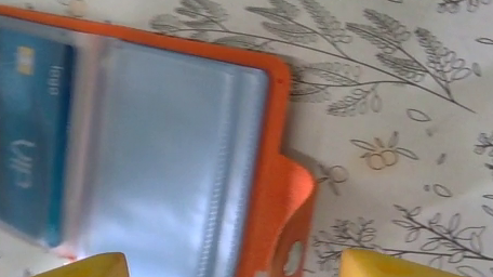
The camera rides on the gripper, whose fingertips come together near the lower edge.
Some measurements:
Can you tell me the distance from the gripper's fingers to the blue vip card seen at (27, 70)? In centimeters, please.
Around 12.5 cm to the blue vip card.

